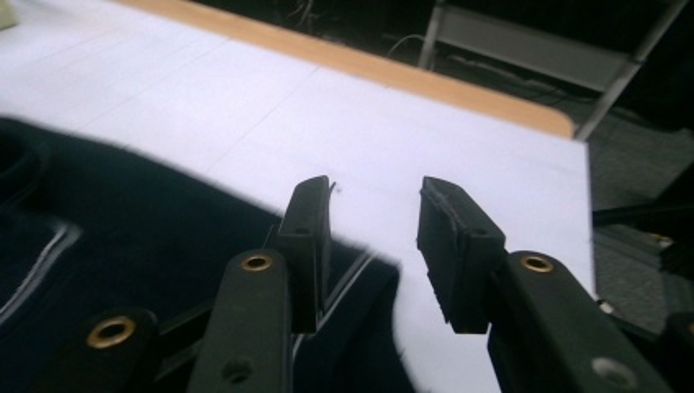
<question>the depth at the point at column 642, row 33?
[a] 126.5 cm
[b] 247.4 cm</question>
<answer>[a] 126.5 cm</answer>
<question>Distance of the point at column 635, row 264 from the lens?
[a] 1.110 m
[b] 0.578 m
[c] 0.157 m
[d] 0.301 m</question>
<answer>[a] 1.110 m</answer>
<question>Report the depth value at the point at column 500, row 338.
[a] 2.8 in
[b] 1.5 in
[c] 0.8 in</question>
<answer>[a] 2.8 in</answer>
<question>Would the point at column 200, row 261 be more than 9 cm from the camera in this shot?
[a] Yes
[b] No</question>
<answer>[a] Yes</answer>
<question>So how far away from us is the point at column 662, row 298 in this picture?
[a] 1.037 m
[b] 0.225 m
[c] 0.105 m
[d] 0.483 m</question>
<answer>[a] 1.037 m</answer>
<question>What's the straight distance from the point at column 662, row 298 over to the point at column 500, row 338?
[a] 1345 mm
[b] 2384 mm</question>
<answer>[a] 1345 mm</answer>
